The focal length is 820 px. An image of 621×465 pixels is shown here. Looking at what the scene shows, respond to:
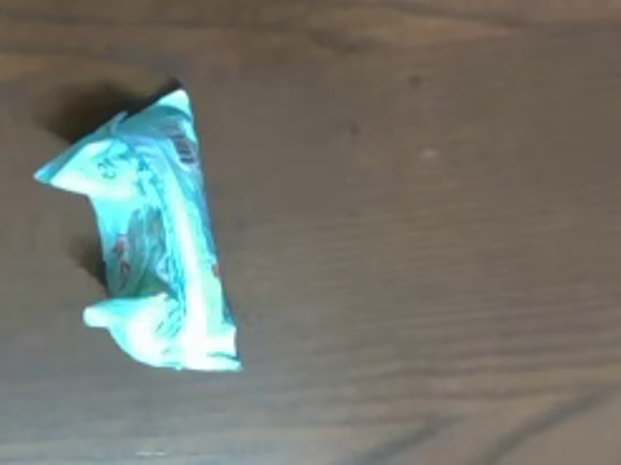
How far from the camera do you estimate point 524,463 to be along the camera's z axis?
0.408 meters

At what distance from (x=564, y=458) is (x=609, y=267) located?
97mm

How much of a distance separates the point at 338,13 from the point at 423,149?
3.00 inches

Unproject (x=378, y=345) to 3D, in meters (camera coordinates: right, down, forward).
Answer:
(0.031, 0.054, 0.395)

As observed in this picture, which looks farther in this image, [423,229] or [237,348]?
[423,229]

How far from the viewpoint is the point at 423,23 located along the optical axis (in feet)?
1.357

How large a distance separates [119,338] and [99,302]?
0.019 metres

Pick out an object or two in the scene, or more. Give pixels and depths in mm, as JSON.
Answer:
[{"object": "small crumpled teal packet", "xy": [149, 240], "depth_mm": 360}]

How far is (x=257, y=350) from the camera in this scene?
1.251 ft

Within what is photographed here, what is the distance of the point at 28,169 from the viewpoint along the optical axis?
0.363m

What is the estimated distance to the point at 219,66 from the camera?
388 millimetres

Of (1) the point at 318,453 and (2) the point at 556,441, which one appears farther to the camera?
(2) the point at 556,441

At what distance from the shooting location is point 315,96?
398 mm

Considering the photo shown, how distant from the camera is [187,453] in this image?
36.9 cm

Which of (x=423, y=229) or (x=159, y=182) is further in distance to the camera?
(x=423, y=229)

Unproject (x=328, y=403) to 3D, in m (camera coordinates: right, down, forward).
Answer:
(0.007, 0.081, 0.387)

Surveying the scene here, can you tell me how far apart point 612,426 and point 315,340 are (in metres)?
0.155

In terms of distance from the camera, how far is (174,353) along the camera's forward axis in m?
0.366
